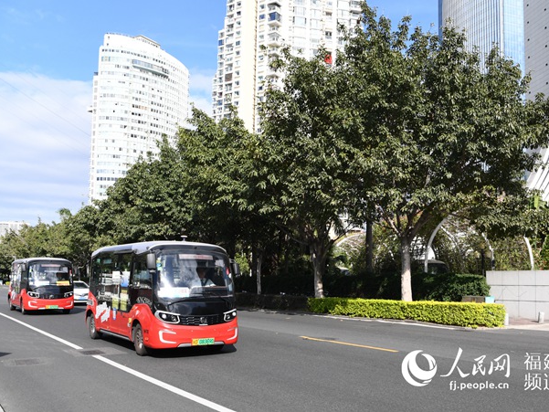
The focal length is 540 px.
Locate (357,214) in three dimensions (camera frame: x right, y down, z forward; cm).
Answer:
(310, 31, 2020)

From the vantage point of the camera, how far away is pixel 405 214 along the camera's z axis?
22500 mm

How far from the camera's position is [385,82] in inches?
741

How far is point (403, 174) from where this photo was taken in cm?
1851

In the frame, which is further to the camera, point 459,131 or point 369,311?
point 369,311

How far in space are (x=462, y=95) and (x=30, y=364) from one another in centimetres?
1561

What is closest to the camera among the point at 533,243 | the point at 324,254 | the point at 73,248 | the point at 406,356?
the point at 406,356

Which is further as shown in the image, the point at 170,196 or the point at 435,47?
the point at 170,196

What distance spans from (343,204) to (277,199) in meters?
4.49

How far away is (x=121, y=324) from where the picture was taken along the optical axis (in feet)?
42.5

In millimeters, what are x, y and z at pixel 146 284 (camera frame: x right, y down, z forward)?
(-2786, 1711, 11806)

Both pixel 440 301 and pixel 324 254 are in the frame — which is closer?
pixel 440 301

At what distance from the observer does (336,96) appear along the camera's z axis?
2066 cm

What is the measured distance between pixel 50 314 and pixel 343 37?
17525 millimetres

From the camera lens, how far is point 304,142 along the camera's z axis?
20.0 meters

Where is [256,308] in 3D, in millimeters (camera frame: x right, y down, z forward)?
(-1027, 5748, 30413)

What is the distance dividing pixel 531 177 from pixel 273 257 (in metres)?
56.3

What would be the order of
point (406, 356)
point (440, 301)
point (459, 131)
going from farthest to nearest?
1. point (440, 301)
2. point (459, 131)
3. point (406, 356)

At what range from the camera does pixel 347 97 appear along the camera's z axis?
20.2 metres

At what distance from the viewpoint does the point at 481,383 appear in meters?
8.71

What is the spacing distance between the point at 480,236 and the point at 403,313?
29.5 feet

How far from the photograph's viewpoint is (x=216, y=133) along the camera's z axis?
2653 centimetres

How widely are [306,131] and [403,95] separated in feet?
14.7
